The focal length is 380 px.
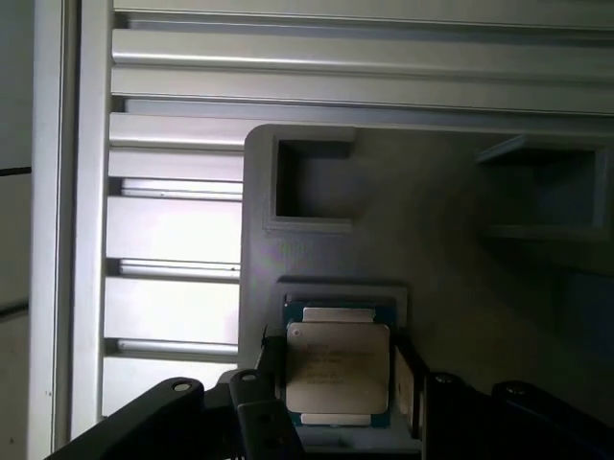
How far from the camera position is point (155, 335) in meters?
0.186

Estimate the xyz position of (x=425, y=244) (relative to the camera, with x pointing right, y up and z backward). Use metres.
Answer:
(0.054, -0.005, -0.174)

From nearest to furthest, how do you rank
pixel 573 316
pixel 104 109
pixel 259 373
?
1. pixel 259 373
2. pixel 573 316
3. pixel 104 109

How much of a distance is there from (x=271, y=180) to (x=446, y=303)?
101mm

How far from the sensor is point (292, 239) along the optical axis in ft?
0.573

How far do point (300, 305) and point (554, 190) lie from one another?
11.7 centimetres

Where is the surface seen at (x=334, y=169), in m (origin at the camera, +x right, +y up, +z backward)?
(0.012, 0.030, -0.174)

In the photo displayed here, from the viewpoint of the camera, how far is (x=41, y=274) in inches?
7.23

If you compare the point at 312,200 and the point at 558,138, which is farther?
the point at 312,200

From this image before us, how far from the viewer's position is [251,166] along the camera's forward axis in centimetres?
17.5

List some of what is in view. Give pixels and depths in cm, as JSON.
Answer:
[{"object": "cpu", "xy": [338, 368], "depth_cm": 15.3}, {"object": "grey plastic fixture plate", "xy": [441, 241], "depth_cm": 17.4}, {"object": "square pocket", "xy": [312, 183], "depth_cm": 17.4}, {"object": "ribbed aluminium table", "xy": [174, 241], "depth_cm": 18.4}]

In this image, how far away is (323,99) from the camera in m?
0.180

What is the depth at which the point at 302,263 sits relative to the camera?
6.88 inches

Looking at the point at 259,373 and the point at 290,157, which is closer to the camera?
the point at 259,373

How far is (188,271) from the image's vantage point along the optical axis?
0.185 m

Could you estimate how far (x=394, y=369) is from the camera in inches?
5.95

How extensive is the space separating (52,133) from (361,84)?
151 millimetres
